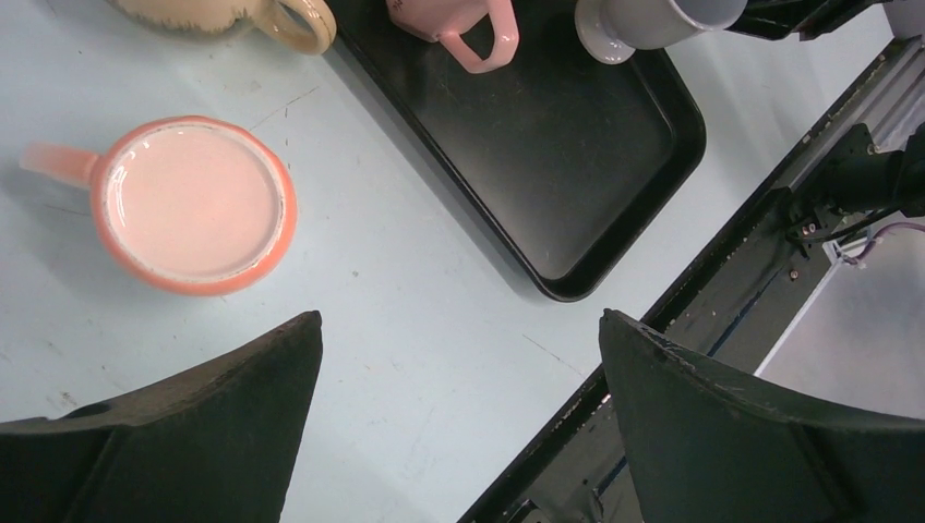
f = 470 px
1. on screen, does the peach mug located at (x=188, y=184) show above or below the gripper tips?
Above.
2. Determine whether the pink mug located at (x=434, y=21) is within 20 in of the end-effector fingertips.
Yes.
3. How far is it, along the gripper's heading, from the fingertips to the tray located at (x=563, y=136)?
25.5 cm.
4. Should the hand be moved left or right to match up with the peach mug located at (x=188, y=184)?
Left.
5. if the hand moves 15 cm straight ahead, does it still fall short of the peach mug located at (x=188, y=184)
No.
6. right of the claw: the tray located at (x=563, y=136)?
Yes.
